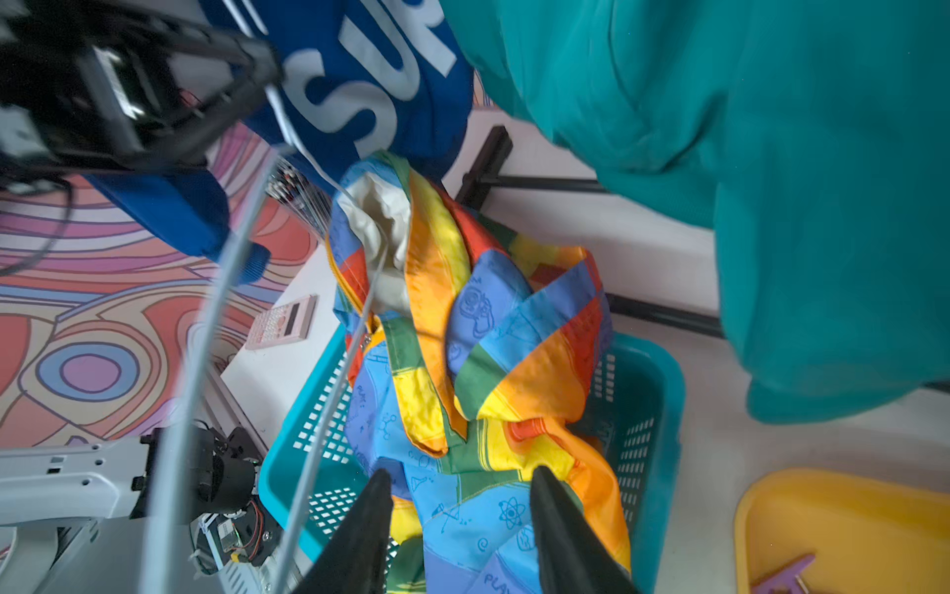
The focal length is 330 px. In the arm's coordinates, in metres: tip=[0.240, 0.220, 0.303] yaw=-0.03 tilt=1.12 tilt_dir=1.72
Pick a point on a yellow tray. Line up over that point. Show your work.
Yellow tray: at (780, 516)
Where the gripper would land: (568, 535)
Error right in the picture ~ 0.162 m
Error up in the picture ~ 0.010 m
Picture right, in the arm's axes = (cos(yaw), sin(yaw)) = (cos(-0.03), sin(-0.03)) = (1.000, -0.030)
Picture up, in the arm's axes = (-sin(yaw), cos(yaw)) = (0.030, 1.000)
Move = error right * picture right + error up * picture up = 0.162 * (1.000, -0.030) + 0.010 * (0.030, 1.000) = (0.162, 0.005) m
Target = tip + move = (0.240, 0.220) + (0.162, 0.005) = (0.402, 0.225) m
Length of the move = sqrt(0.162**2 + 0.005**2) = 0.162 m
Already lined up (within 0.02 m)? 0.162 >= 0.02, so no
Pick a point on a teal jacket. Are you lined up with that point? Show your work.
Teal jacket: at (641, 79)
Where the gripper would land: (568, 535)
Error right in the picture ~ 0.089 m
Error up in the picture ~ 0.145 m
Picture right, in the arm's axes = (cos(yaw), sin(yaw)) = (cos(-0.03), sin(-0.03)) = (1.000, -0.030)
Picture up, in the arm's axes = (-sin(yaw), cos(yaw)) = (0.030, 1.000)
Move = error right * picture right + error up * picture up = 0.089 * (1.000, -0.030) + 0.145 * (0.030, 1.000) = (0.093, 0.142) m
Target = tip + move = (0.240, 0.220) + (0.093, 0.142) = (0.333, 0.362) m
Length of the move = sqrt(0.093**2 + 0.142**2) = 0.170 m
Lined up (within 0.02 m)? 0.170 >= 0.02, so no
